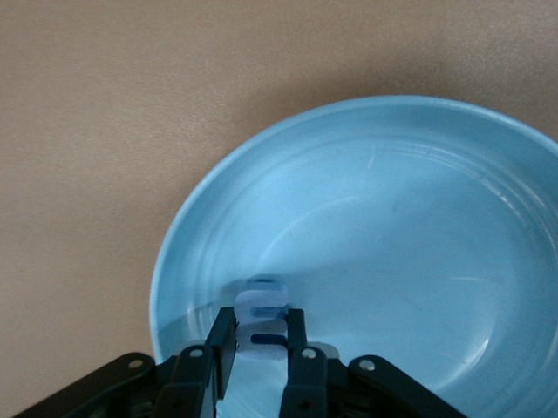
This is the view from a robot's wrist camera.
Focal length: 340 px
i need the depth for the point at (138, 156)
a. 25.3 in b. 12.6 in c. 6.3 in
c.
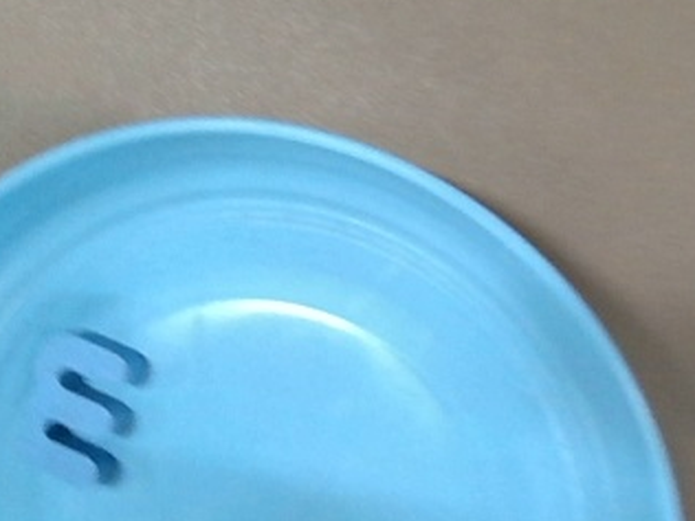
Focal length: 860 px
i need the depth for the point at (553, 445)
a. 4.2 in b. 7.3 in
b.
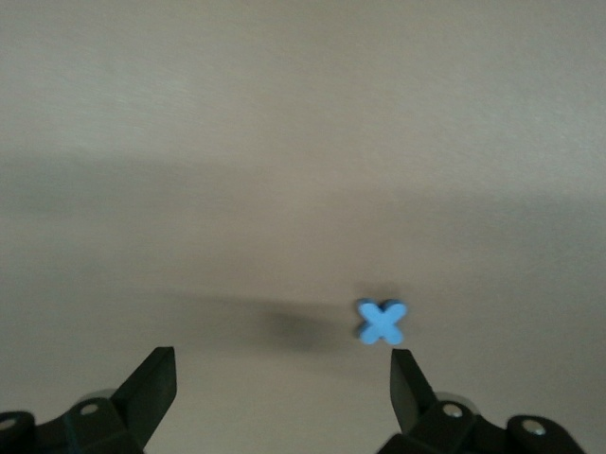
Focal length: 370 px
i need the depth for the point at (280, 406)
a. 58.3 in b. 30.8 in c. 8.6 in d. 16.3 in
c.
